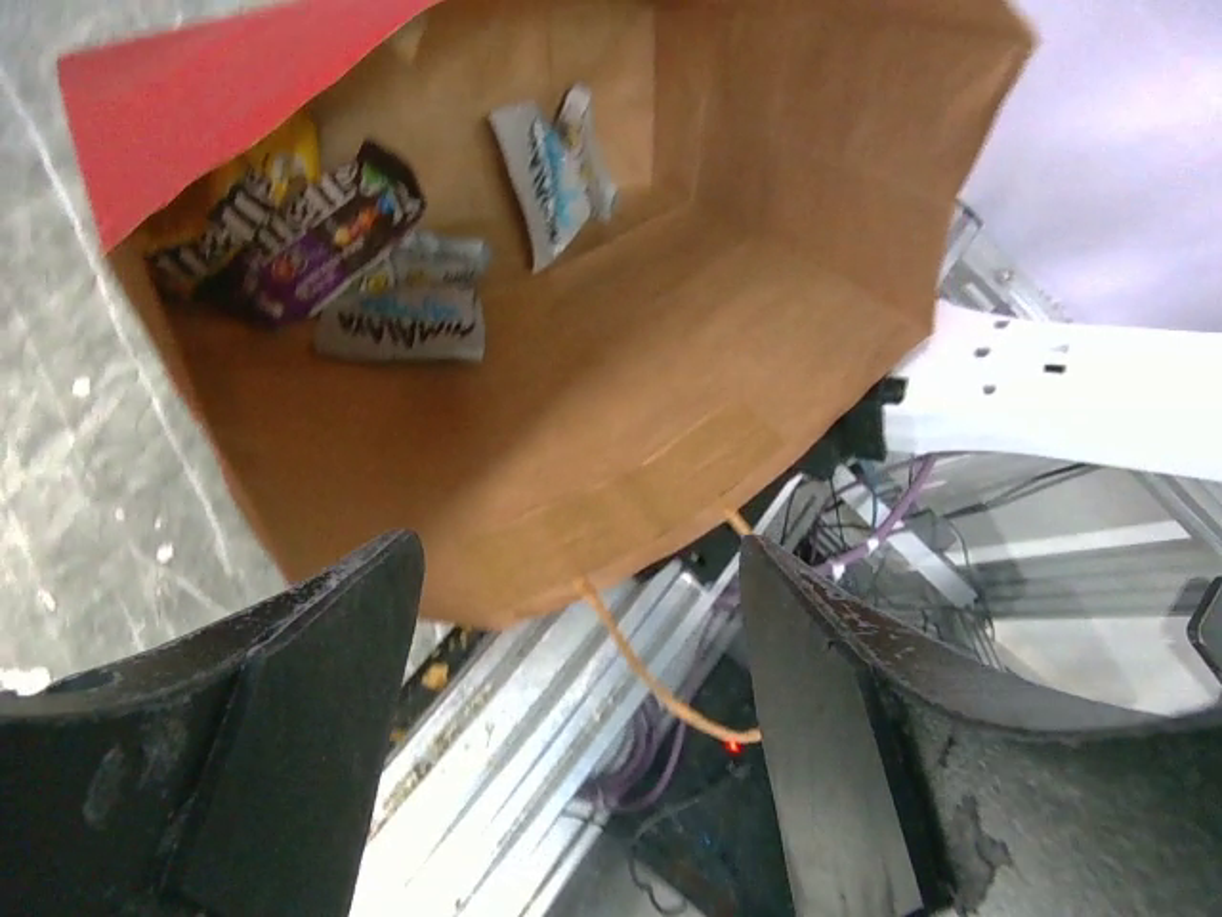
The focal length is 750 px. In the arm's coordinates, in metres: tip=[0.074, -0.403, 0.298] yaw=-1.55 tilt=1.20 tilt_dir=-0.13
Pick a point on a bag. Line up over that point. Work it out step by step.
Bag: pixel (791, 142)
Going straight down, the gripper lands at: (479, 625)
Offset right in the image ≈ 0.138 m
Offset up in the image ≈ 0.239 m
Image right, in the arm's axes = (cos(yaw), sin(yaw)) = (cos(-1.55), sin(-1.55)) = (0.021, -1.000)
Image up, in the arm's axes = (-sin(yaw), cos(yaw)) = (1.000, 0.021)
Move = offset right · image right + offset up · image up = 0.138 · (0.021, -1.000) + 0.239 · (1.000, 0.021) = (0.242, -0.133) m
Target = tip + move = (0.074, -0.403) + (0.242, -0.133) = (0.316, -0.536) m
Distance to move = √(0.242² + (-0.133)²) = 0.276 m
Already lined up (within 0.02 m)? 0.276 ≥ 0.02, so no
